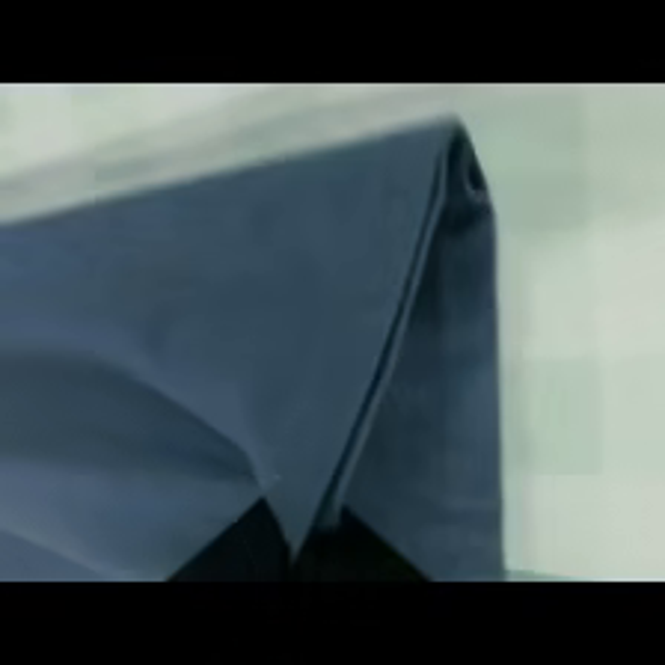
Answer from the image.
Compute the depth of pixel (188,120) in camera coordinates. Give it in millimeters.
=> Approx. 262 mm.
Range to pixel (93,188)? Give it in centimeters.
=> Approx. 29.8 cm.
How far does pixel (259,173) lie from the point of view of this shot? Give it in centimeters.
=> Approx. 24.8 cm.
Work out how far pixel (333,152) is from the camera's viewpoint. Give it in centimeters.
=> Approx. 23.2 cm.
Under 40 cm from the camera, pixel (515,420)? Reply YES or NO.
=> YES.
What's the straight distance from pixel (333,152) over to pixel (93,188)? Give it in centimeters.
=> Approx. 12.1 cm.
